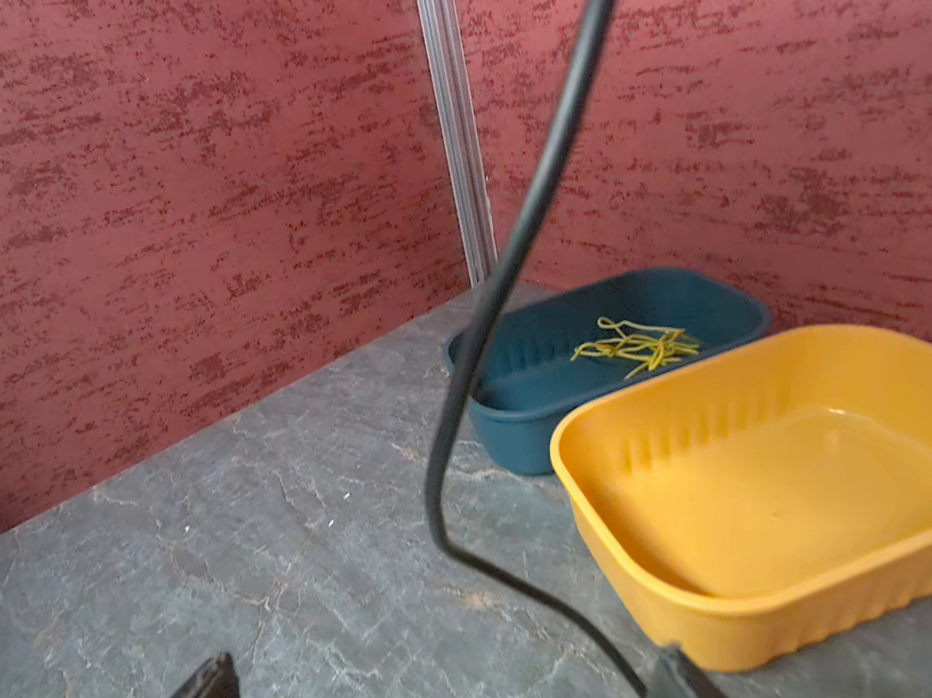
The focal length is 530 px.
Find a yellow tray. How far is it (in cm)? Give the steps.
Position in the image: (797, 483)
Opposite edges: (781, 334), (893, 608)
Size in pixels = sqrt((893 - 781)^2 + (608 - 334)^2) = 296 px
True size: about 17.8 cm
Depth = focal length * true size / size in pixels = 530 * 17.8 / 296 = 31.9 cm
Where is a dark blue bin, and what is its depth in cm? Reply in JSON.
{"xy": [536, 385], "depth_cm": 50.5}
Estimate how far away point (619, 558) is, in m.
0.255
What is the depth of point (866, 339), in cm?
35.2
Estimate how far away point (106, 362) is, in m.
0.587
